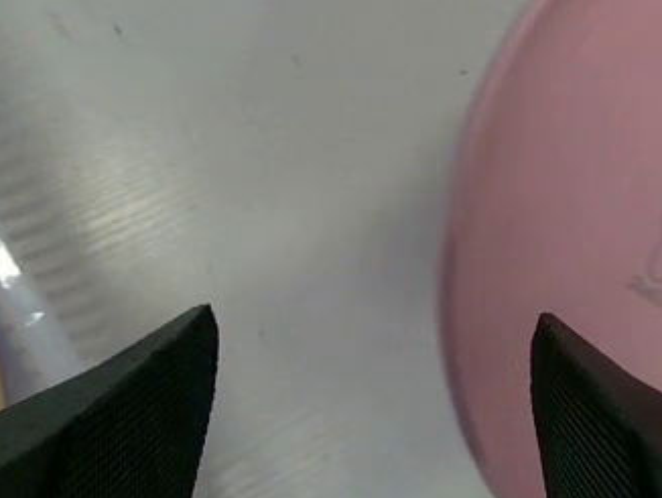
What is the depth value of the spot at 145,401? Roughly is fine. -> 11 centimeters
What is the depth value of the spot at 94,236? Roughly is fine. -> 38 centimeters
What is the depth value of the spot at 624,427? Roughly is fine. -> 9 centimeters
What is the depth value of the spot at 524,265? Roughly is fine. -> 20 centimeters
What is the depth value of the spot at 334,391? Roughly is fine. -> 40 centimeters
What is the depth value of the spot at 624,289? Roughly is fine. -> 22 centimeters
